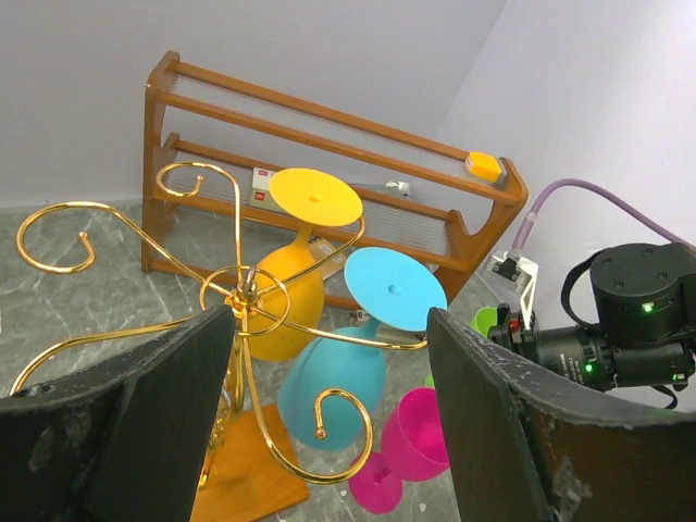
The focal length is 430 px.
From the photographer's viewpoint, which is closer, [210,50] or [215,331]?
[215,331]

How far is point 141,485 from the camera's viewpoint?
3.41 inches

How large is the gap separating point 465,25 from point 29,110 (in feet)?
2.54

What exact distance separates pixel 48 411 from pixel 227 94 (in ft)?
1.77

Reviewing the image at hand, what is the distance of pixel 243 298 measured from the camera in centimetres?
26.3

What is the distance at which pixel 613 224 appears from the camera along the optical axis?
0.75 metres

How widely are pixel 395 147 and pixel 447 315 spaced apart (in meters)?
0.49

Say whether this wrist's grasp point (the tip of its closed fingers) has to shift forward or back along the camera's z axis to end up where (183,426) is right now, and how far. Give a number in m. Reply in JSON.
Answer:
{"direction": "back", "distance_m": 0.042}

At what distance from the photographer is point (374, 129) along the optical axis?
58.5 cm

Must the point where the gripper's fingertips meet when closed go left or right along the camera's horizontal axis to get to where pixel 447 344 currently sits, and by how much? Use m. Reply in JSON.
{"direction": "right", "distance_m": 0.028}

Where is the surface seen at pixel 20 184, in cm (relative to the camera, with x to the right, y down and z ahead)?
(-50.2, -12.2, 64.6)

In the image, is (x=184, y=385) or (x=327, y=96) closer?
(x=184, y=385)

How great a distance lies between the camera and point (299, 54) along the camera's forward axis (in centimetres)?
72.6

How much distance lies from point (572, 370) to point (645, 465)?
35.2 centimetres

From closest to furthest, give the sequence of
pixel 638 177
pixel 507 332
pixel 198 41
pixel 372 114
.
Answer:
pixel 507 332, pixel 198 41, pixel 638 177, pixel 372 114

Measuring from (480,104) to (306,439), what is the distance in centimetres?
82.3

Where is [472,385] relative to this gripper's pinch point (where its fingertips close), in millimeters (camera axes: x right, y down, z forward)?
(28, 9, -51)

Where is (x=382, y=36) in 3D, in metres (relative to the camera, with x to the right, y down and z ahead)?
(0.065, -0.418, 0.776)

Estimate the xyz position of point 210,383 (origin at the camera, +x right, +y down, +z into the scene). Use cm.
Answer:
(-4.1, 3.6, 12.8)

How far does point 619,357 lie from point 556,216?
55.6 centimetres

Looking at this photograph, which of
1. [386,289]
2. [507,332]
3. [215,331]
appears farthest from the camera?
[507,332]

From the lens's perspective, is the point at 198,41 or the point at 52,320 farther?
the point at 198,41

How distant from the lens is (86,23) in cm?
54.3

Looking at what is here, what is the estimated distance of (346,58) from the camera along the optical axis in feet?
2.54

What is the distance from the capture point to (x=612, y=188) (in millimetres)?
742

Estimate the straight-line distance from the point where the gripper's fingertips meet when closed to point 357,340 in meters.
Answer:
0.12

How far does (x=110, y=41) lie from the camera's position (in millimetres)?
572
